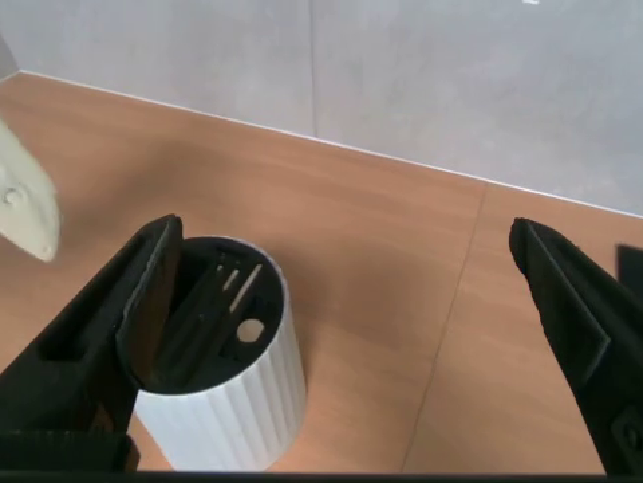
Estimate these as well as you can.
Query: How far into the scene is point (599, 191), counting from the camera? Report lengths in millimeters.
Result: Maybe 669 millimetres.
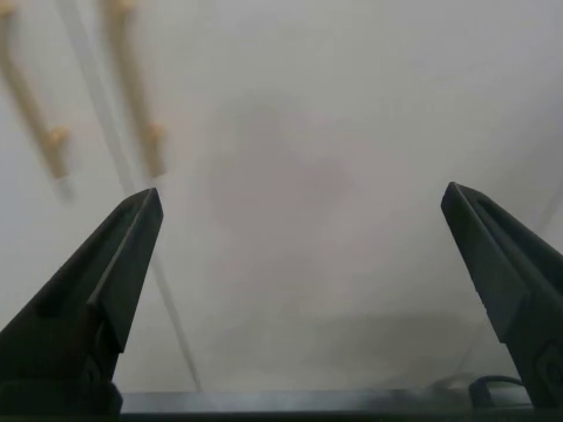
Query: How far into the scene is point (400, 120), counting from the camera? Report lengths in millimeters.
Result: Maybe 296 millimetres.
